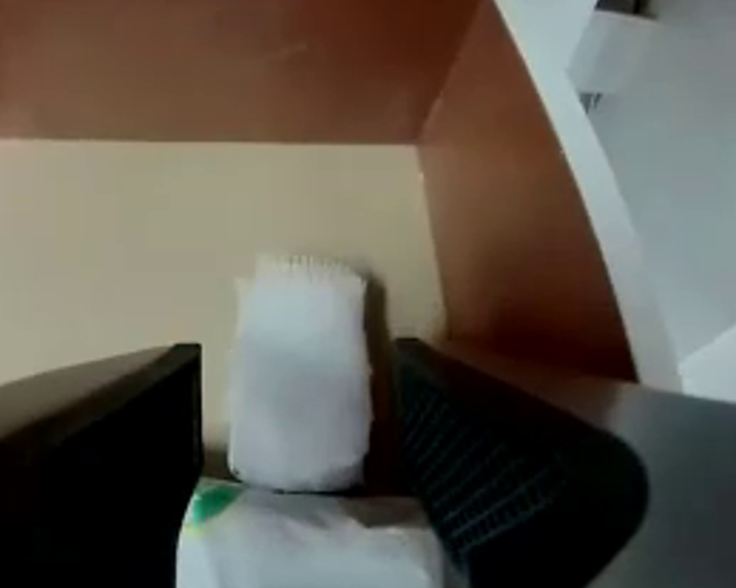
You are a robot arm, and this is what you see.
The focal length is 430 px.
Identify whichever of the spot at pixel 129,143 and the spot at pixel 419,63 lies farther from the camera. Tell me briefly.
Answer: My answer is the spot at pixel 129,143.
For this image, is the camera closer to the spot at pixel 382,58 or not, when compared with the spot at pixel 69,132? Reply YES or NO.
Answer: YES
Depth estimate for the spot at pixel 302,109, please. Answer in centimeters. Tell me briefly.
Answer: Around 17 cm.
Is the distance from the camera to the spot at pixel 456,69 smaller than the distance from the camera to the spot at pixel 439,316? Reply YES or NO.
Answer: YES
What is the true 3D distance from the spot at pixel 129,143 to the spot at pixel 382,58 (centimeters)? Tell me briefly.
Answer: Just about 13 cm.
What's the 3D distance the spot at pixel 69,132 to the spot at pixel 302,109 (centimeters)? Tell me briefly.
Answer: 12 cm or so.
